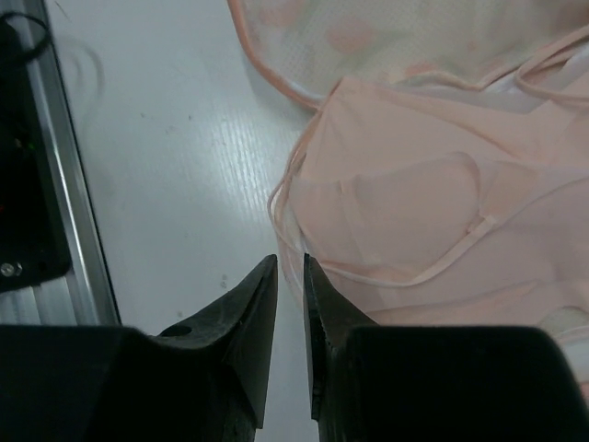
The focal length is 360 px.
Question: What's the distance to the bra at (414, 203) from the camera position?
Answer: 184 millimetres

Question: Lateral shift needed to align the end effector with the laundry bag at (396, 37)?
Answer: 63 millimetres to the right

Question: how much to nudge the hand left or right for the aluminium rail at (64, 203)
Answer: 169 millimetres to the left

Question: How far ahead along the tool axis is the aluminium rail at (64, 203) from the TCP?
Answer: 95 millimetres

Question: Along the gripper's pointing direction, how far is the fingertip plane from the laundry bag at (396, 37)?
Answer: 150 millimetres

Question: Is the bra at (414, 203) right of the gripper or left of it?
Answer: Right

